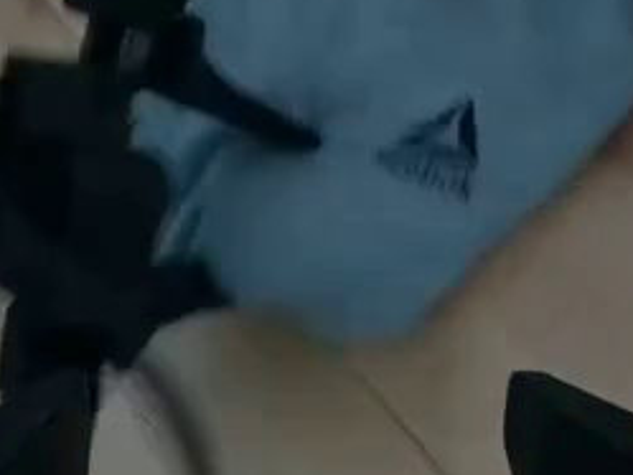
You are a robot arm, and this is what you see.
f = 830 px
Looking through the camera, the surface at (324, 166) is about 32 cm away.
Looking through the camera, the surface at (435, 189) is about 30 cm away.
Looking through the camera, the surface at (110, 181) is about 22 cm away.
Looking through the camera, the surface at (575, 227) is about 30 cm away.
